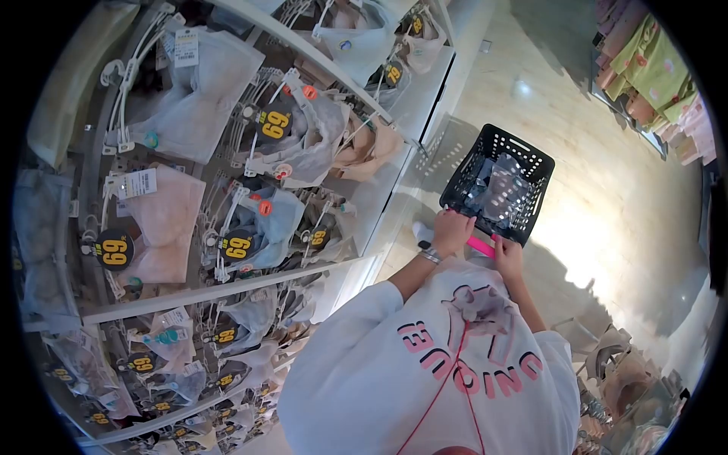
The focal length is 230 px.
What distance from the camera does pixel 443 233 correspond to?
1.672 feet

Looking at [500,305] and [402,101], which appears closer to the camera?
[500,305]

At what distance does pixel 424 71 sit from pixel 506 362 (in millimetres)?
1053

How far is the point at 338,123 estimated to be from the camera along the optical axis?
530 millimetres

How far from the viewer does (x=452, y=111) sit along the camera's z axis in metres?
1.25

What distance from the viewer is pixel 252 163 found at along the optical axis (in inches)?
18.10

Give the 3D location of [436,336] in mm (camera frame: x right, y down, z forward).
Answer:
(87, 129, 269)

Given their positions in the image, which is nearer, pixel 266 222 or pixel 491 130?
pixel 266 222

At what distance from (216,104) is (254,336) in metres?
0.73

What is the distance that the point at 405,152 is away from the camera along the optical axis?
40.41 inches

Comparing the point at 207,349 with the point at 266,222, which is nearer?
the point at 266,222

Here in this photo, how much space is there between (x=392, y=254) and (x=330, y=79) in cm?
122.2

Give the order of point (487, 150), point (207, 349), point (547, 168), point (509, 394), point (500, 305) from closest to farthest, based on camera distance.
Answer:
point (509, 394), point (500, 305), point (207, 349), point (547, 168), point (487, 150)

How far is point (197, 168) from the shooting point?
493 millimetres

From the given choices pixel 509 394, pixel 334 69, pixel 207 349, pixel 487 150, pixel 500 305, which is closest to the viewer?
pixel 509 394

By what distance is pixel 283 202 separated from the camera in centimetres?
61.9

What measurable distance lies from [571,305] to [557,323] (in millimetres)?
150

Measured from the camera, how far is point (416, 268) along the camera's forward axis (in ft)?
1.64

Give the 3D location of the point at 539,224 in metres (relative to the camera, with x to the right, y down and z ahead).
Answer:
(1.029, -0.065, 1.127)

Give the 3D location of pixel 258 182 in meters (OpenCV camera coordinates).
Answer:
(-0.333, -0.162, 0.640)

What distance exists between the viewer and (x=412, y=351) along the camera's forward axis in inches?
9.79

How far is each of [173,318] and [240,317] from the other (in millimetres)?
247

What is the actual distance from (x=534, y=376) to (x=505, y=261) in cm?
31.0
